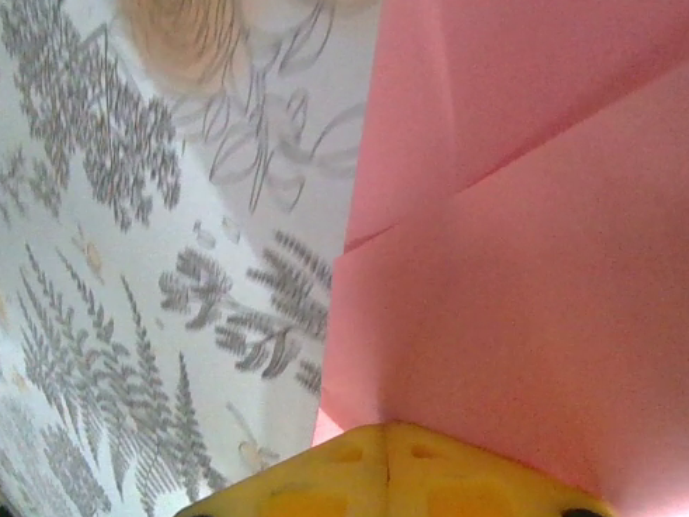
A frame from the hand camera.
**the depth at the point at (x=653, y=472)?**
The camera is 60 millimeters from the point at (x=653, y=472).

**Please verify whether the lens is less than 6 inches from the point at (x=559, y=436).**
yes

